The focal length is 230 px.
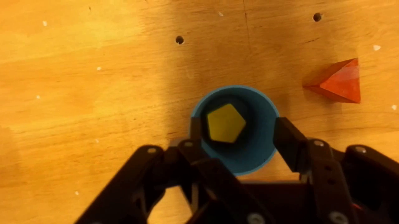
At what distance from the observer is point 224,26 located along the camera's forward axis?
0.913 ft

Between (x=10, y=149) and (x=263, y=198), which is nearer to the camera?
(x=263, y=198)

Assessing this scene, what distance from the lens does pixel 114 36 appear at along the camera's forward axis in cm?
28.5

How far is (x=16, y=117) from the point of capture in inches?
11.76

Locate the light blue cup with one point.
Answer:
(254, 152)

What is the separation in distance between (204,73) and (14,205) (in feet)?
1.02

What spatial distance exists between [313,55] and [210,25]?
0.13 m

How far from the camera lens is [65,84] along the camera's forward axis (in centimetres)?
29.2

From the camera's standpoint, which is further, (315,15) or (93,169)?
(93,169)

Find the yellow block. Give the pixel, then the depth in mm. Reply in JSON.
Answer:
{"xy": [225, 124], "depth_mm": 237}

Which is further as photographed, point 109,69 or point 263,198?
point 109,69

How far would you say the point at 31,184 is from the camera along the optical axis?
0.30m

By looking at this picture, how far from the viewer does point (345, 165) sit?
11.5 cm

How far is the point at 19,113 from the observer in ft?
0.98

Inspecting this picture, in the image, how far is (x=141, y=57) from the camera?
28.6cm

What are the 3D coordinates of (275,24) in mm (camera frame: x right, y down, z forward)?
(90, -107, 276)

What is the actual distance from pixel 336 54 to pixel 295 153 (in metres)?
0.20

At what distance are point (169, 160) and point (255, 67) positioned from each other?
0.658 feet

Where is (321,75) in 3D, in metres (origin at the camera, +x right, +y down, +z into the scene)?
(0.140, -0.044, 0.267)
